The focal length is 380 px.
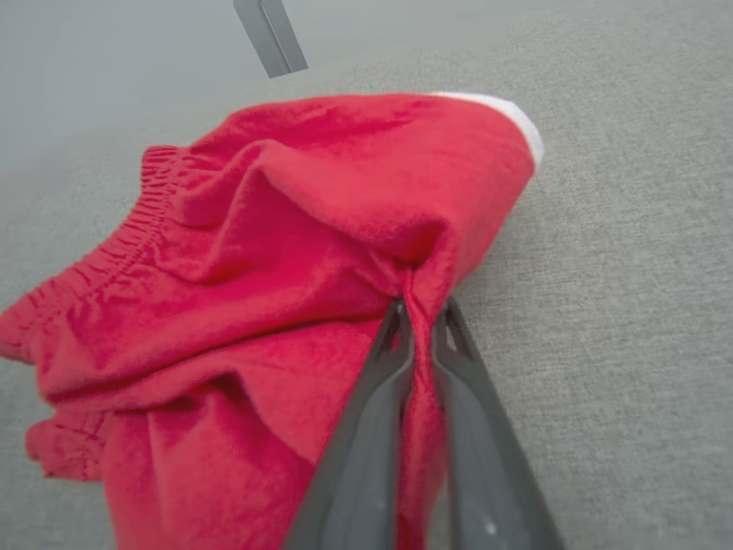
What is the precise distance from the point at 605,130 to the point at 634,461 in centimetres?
14.8

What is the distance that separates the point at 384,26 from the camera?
0.58 metres

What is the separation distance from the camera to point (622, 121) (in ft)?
0.55

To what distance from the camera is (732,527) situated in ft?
0.26

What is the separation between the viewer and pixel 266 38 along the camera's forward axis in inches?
24.26

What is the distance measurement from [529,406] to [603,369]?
0.03 meters

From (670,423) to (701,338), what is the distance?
30 mm

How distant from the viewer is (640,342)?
0.11m

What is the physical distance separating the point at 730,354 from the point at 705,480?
0.04 meters

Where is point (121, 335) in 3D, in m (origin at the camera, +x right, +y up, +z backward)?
(-0.073, -0.018, -0.121)

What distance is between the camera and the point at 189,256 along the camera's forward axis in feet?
0.42

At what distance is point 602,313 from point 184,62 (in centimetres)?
75.5

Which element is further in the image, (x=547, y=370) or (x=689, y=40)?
(x=689, y=40)

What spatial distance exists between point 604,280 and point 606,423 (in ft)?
0.16

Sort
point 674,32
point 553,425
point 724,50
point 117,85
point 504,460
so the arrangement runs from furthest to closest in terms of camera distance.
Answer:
point 117,85 → point 674,32 → point 724,50 → point 553,425 → point 504,460

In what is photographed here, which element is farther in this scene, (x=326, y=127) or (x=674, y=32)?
(x=674, y=32)

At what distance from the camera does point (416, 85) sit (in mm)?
244

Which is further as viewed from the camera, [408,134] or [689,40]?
[689,40]

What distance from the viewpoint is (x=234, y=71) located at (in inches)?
26.02

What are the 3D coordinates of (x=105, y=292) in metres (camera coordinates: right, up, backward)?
(-0.081, -0.006, -0.125)

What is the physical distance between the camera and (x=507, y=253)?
0.14m

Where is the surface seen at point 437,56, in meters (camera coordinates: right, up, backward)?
(0.052, 0.159, -0.269)

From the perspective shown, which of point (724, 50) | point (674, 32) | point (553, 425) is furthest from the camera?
point (674, 32)
